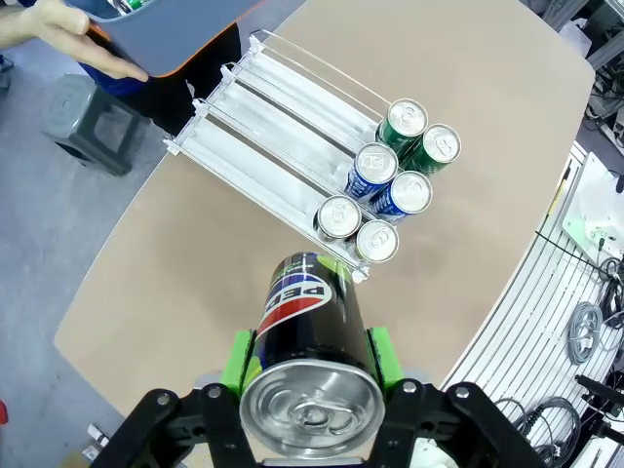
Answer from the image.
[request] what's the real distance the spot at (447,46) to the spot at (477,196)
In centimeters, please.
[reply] 29.5
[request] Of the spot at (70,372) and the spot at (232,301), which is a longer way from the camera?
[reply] spot at (70,372)
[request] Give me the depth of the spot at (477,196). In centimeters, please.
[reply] 54.8
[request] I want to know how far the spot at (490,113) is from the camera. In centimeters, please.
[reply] 55.4
